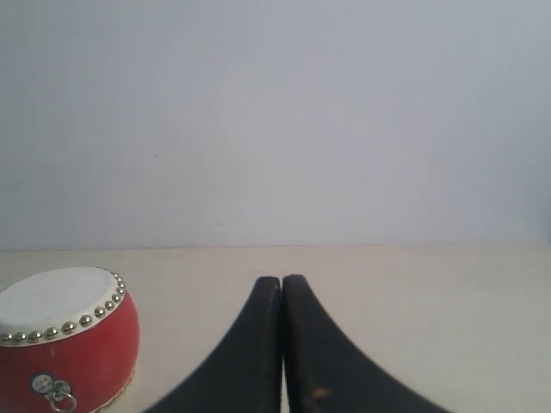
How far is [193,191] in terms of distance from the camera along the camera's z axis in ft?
2.23

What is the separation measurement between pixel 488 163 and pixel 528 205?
100mm

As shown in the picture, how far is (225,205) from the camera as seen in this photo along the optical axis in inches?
26.99

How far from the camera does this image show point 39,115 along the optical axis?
644mm

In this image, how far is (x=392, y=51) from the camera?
60.4cm

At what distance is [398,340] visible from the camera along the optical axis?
1.548 ft

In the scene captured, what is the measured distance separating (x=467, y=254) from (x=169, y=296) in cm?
45.5

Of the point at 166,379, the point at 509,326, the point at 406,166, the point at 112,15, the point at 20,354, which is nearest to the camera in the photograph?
the point at 20,354

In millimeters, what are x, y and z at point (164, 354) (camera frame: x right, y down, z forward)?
(-119, 178, 461)

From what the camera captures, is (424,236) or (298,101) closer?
(298,101)

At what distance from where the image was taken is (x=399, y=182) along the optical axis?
0.67 m

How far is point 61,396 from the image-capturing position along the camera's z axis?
13.66 inches

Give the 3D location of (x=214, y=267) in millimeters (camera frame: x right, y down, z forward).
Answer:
(-90, 118, 645)

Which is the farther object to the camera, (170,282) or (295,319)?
(170,282)

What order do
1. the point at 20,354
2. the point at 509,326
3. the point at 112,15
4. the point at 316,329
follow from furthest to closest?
the point at 112,15
the point at 509,326
the point at 20,354
the point at 316,329

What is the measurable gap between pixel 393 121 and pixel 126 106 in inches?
15.71

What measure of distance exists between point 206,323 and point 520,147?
52.2cm

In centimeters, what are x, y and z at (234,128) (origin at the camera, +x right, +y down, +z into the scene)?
(-6.0, -9.3, 64.3)

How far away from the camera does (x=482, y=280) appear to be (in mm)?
589

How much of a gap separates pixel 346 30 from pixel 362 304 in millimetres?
372

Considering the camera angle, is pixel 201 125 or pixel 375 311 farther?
pixel 201 125

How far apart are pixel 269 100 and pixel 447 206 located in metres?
0.33

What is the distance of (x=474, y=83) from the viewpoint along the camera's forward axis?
2.019 feet
